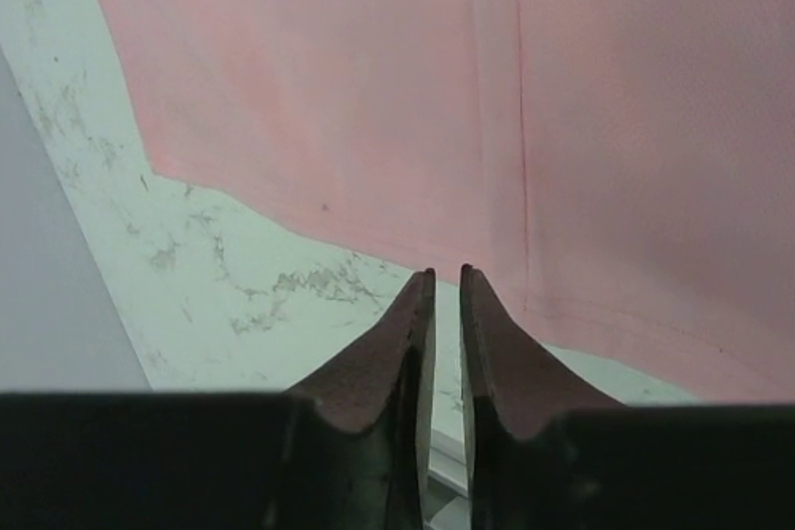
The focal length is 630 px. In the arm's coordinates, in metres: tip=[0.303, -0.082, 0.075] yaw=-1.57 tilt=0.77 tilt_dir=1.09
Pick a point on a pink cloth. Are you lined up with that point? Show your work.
Pink cloth: at (577, 58)
Where the gripper would land if it went straight down: (582, 183)
Offset right in the picture ≈ -0.006 m
Offset up in the picture ≈ 0.038 m
Picture right, in the arm's axes = (cos(yaw), sin(yaw)) = (cos(-1.57), sin(-1.57)) = (0.001, -1.000)
Picture up, in the arm's axes = (-sin(yaw), cos(yaw)) = (1.000, 0.001)
Move = offset right * picture right + offset up * picture up = -0.006 * (0.001, -1.000) + 0.038 * (1.000, 0.001) = (0.038, 0.006) m
Goal = tip + move = (0.303, -0.082) + (0.038, 0.006) = (0.341, -0.076) m
Distance to move = sqrt(0.038^2 + 0.006^2) = 0.038 m
Lined up (within 0.02 m)? 0.038 >= 0.02, so no
